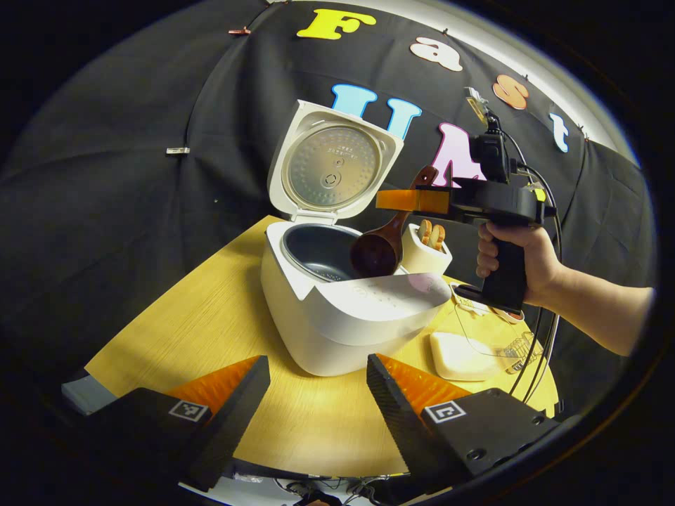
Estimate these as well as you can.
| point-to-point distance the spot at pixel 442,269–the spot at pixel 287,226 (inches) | 16.8 |
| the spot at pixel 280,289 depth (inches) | 12.2 |
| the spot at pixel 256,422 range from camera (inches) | 7.8 |
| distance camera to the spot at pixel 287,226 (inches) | 16.0 |
